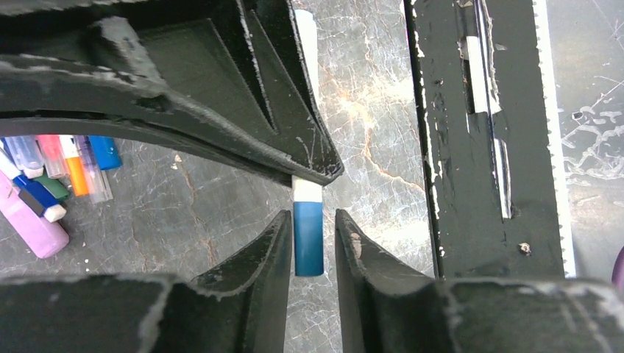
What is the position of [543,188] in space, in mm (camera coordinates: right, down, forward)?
(207, 10, 288)

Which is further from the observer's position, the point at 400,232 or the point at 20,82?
the point at 400,232

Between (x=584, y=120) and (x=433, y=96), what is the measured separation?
0.146 meters

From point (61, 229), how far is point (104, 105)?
231mm

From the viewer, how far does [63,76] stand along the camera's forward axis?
0.062 metres

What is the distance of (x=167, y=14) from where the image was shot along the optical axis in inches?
3.46

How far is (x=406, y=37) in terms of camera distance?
11.09 inches

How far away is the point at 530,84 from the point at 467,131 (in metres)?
0.074

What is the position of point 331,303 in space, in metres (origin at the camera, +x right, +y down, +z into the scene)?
(0.013, 0.109, 0.274)

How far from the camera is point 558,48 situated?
29.1cm

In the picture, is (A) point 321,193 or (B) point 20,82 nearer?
(B) point 20,82

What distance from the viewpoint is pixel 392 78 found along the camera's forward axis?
280 mm

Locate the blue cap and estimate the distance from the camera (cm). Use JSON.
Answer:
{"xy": [307, 238], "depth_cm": 13.0}

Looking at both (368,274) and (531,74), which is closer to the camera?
(368,274)

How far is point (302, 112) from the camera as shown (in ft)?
0.421

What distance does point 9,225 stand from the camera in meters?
0.252

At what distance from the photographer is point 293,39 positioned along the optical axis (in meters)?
0.119

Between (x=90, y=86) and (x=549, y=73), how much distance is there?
352 mm
